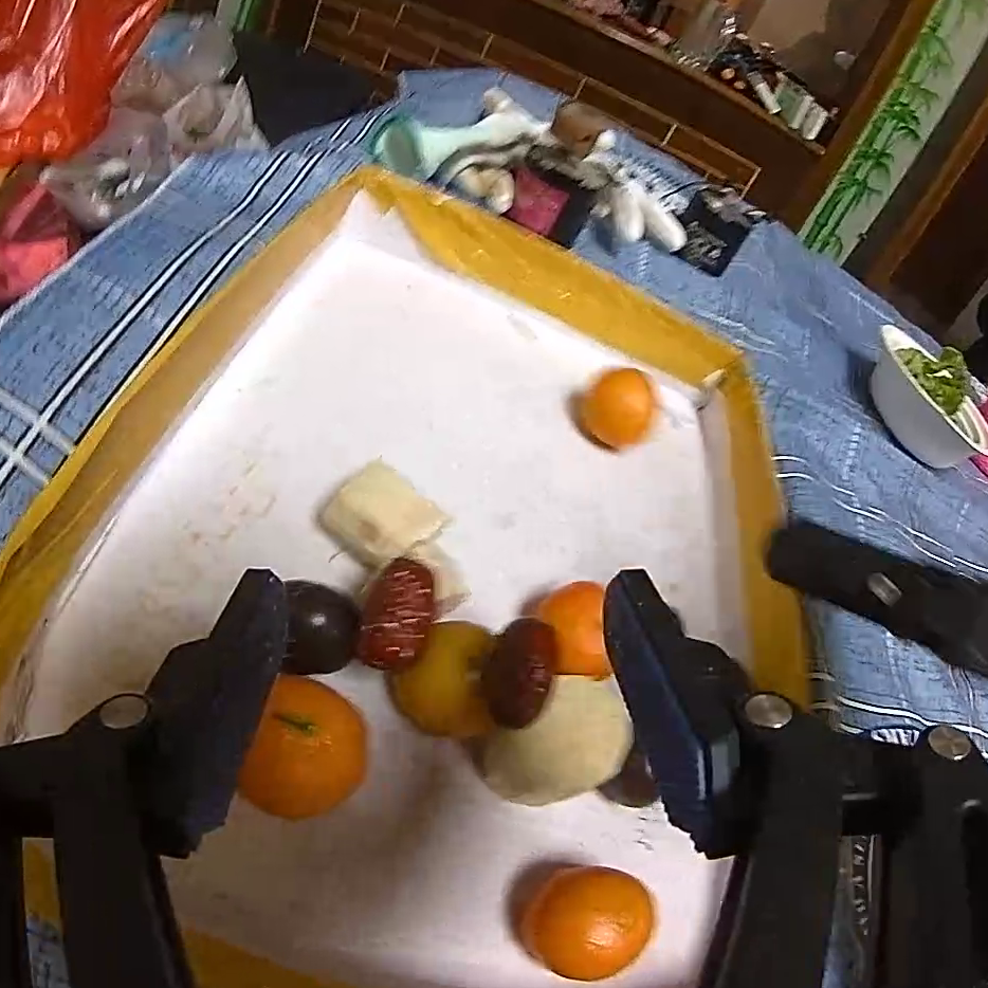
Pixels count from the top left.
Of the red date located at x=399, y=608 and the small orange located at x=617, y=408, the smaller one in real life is the red date.
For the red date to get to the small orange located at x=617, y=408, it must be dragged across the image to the right.
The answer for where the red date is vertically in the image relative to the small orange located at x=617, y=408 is down.
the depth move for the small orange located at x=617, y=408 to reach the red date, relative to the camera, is closer
